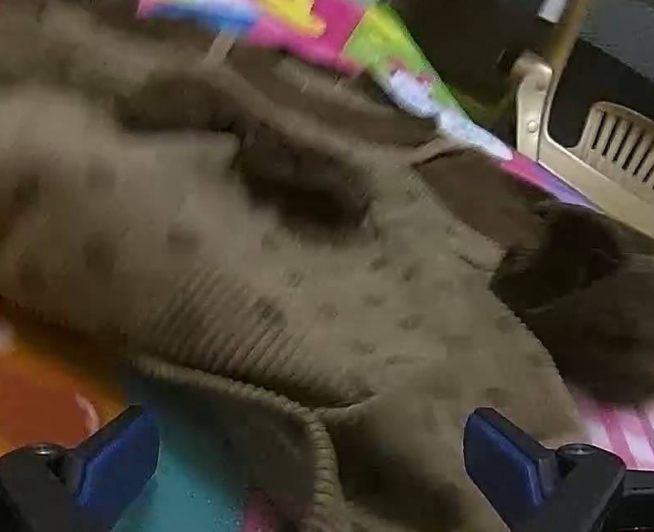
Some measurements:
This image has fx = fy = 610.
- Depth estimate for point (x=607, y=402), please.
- Close to 10.9 inches.
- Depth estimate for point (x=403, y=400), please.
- Close to 6.1 inches.
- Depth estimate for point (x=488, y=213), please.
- Close to 14.0 inches.
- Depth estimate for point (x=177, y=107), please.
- Close to 11.4 inches.
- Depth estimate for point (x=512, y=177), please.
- Close to 16.9 inches.
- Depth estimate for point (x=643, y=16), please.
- Close to 34.7 inches.
